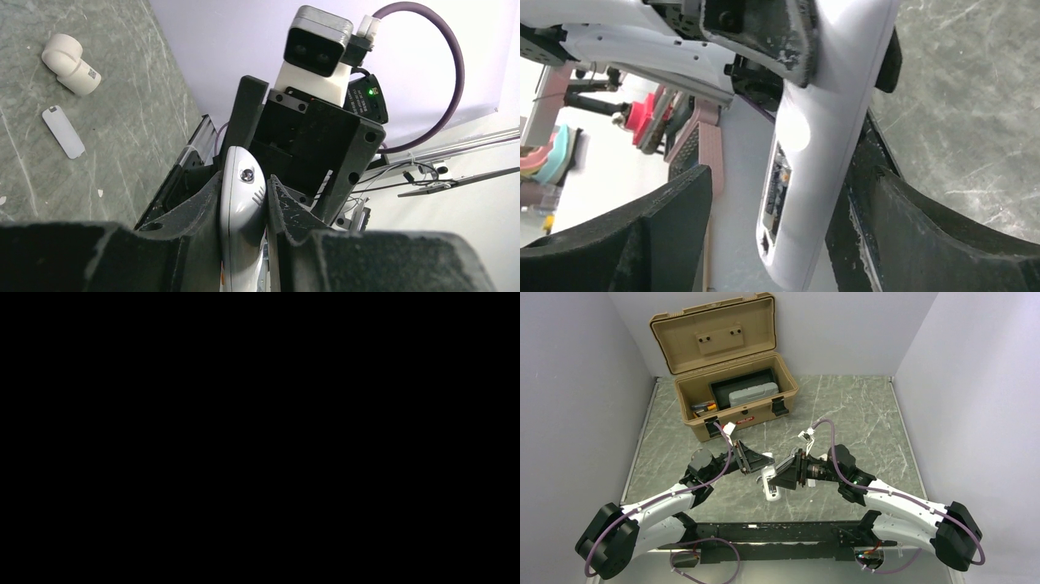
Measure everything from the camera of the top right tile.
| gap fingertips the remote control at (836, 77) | 2 inches. |
